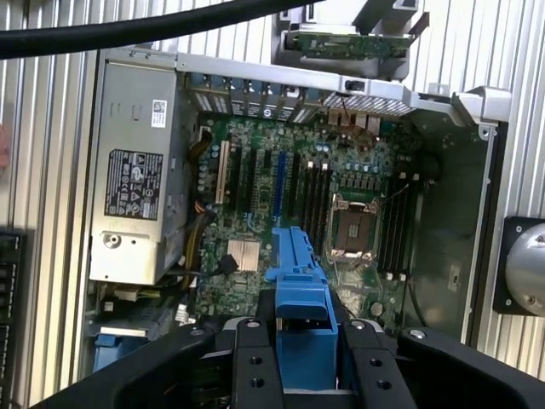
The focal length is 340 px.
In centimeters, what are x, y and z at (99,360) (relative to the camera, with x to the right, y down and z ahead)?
(-17.6, 15.5, 33.8)

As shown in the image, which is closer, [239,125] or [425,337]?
[425,337]

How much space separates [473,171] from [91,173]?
0.399m

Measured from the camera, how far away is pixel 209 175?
47.2cm

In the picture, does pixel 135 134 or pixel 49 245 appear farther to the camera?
pixel 49 245

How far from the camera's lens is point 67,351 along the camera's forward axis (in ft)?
1.604

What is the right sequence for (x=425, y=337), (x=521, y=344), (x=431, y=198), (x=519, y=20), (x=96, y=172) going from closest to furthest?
(x=425, y=337), (x=96, y=172), (x=431, y=198), (x=519, y=20), (x=521, y=344)

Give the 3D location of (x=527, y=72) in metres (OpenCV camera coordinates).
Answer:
(0.404, -0.214, 0.525)

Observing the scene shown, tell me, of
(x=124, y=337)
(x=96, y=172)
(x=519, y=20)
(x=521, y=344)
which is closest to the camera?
(x=96, y=172)

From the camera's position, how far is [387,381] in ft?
0.255

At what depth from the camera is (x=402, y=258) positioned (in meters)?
0.500

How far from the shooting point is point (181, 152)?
387 mm

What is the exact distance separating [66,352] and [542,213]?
774 millimetres

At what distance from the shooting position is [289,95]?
353 mm

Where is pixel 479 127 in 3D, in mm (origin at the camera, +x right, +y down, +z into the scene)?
(217, -85, 347)

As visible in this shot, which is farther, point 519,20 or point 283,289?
point 519,20

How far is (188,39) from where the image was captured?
0.475m

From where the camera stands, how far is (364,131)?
1.556 feet

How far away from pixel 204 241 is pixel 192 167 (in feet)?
0.349

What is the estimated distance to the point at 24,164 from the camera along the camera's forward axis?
47.1cm

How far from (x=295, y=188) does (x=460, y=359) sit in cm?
39.7

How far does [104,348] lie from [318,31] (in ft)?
1.430

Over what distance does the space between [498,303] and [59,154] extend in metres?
0.719
